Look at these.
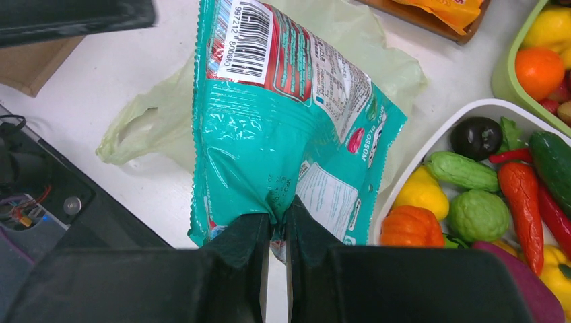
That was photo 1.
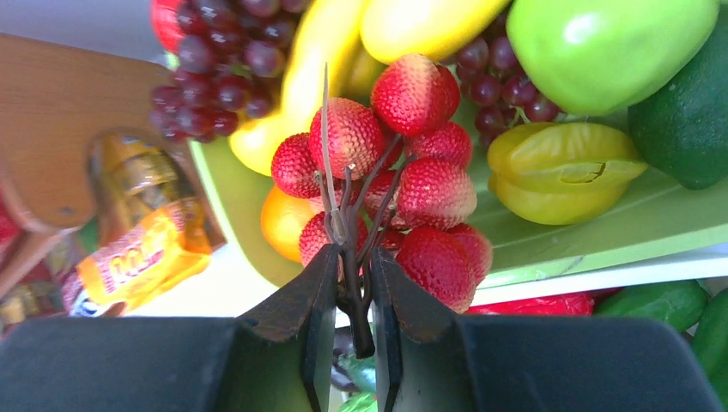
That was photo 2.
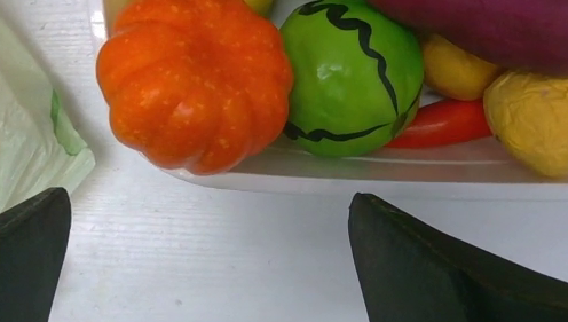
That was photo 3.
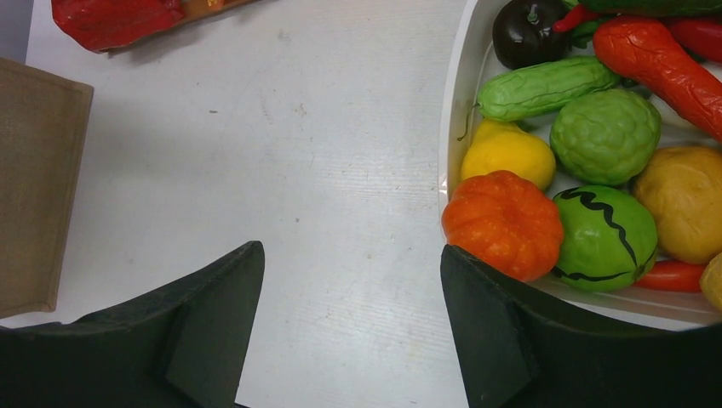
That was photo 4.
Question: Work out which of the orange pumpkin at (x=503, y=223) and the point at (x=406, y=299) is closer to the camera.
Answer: The orange pumpkin at (x=503, y=223).

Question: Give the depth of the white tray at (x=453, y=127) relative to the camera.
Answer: 30.2 cm.

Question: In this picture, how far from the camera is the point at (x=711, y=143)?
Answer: 27.9 cm.

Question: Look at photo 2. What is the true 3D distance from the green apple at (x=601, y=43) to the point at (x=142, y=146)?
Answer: 33.5 cm.

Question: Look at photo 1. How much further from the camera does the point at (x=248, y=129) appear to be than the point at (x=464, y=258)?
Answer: 7.4 cm.

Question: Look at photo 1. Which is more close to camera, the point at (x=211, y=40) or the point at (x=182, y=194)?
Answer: The point at (x=211, y=40).

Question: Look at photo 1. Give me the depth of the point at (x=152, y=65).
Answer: 48.6 cm.

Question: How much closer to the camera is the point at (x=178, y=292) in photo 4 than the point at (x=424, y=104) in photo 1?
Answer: 36.8 cm.

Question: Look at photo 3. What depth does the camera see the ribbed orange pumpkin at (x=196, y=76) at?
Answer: 18.1 cm.

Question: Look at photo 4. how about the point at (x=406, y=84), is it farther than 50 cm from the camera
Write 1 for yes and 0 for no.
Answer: 0

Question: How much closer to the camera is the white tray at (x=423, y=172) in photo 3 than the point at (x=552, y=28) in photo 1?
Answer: 14.6 cm.

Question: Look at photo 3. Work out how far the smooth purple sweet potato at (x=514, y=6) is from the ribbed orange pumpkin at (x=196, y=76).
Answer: 12.5 cm.

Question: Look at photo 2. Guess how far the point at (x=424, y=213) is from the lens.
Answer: 15.6 cm.

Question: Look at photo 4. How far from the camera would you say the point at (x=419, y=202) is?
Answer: 37.9 cm.

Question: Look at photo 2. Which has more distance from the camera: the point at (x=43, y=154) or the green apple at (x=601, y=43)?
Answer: The point at (x=43, y=154).

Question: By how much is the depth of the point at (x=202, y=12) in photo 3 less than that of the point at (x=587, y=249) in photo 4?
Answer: 6.6 cm.

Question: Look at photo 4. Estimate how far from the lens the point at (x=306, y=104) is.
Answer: 42.9 cm.

